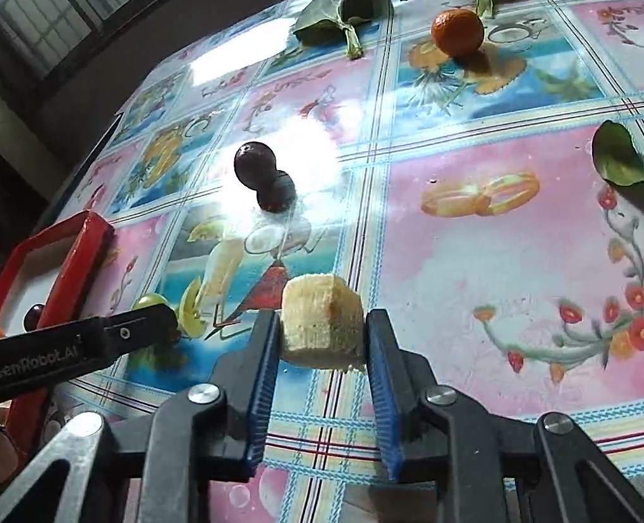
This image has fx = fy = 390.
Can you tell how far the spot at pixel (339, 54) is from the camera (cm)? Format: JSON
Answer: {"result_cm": 30.3}
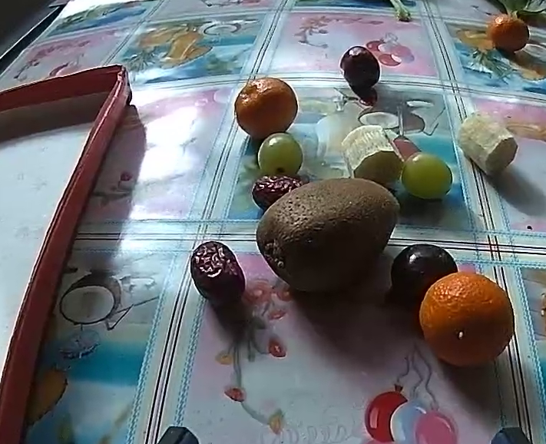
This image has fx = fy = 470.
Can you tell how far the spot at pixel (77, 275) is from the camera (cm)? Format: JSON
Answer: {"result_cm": 22.6}
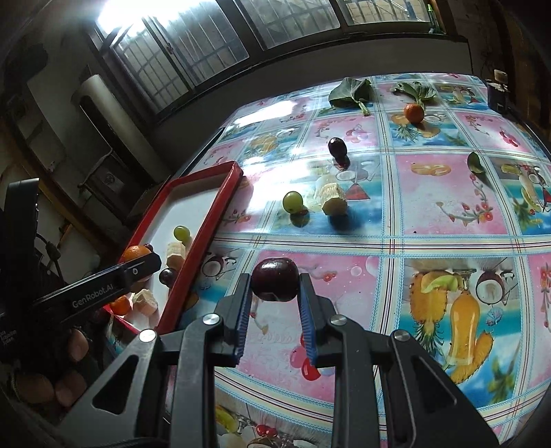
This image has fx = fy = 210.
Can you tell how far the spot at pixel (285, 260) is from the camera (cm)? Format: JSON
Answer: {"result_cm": 11.8}
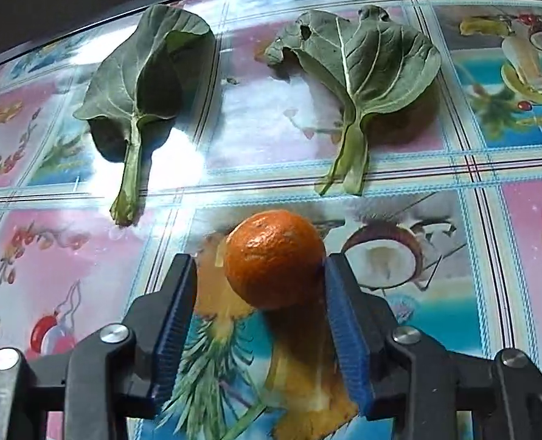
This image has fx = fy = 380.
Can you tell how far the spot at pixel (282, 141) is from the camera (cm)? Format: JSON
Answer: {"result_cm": 19.2}
